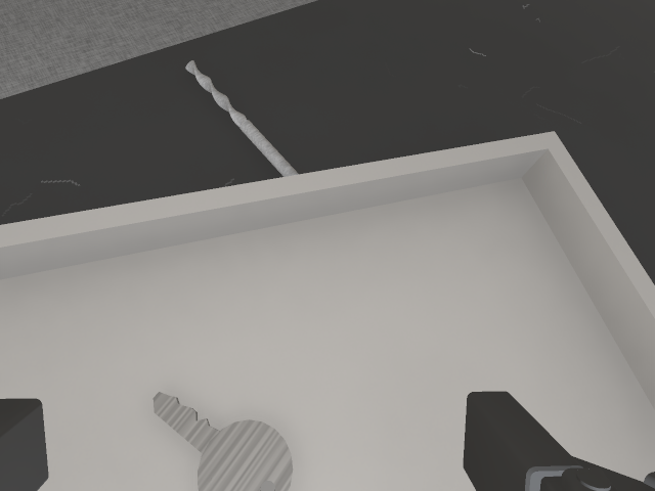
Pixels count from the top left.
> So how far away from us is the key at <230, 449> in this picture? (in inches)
4.4 in
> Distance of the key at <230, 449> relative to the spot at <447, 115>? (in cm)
16.0 cm
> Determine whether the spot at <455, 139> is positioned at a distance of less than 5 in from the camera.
no
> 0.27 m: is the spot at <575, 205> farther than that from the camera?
no
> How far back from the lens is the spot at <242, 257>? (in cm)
14.1 cm
